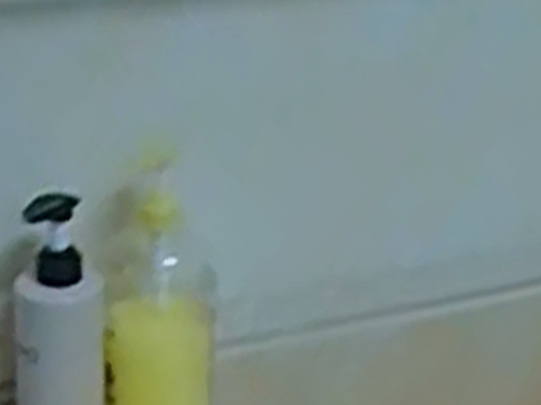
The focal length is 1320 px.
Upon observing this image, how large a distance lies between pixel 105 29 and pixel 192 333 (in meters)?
0.26

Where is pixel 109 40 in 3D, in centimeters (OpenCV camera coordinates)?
(-13.1, -13.2, 106.9)

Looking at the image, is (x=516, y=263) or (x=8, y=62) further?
(x=516, y=263)

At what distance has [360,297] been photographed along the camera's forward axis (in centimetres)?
123.3

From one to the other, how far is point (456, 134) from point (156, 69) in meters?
0.31

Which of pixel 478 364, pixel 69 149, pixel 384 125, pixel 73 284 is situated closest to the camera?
pixel 73 284

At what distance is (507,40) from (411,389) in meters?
0.35

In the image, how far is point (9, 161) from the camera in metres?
1.08

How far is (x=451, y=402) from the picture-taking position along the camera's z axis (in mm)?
1351

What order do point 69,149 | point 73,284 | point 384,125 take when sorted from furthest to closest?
point 384,125
point 69,149
point 73,284

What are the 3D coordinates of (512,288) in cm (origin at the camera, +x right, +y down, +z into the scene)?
(23.6, 8.3, 132.9)

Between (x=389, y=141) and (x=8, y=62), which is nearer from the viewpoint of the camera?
(x=8, y=62)

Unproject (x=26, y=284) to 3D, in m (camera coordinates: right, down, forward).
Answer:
(-0.190, 0.064, 1.021)

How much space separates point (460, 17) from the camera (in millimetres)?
1214

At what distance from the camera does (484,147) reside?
4.162ft

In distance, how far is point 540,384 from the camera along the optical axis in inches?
54.85

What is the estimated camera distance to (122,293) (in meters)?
1.02

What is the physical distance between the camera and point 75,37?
1052 millimetres

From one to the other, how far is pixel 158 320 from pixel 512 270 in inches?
16.84

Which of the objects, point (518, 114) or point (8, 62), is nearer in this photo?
point (8, 62)

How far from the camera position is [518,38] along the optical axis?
1264mm

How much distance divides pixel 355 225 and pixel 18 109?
345mm

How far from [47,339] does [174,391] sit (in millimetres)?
122
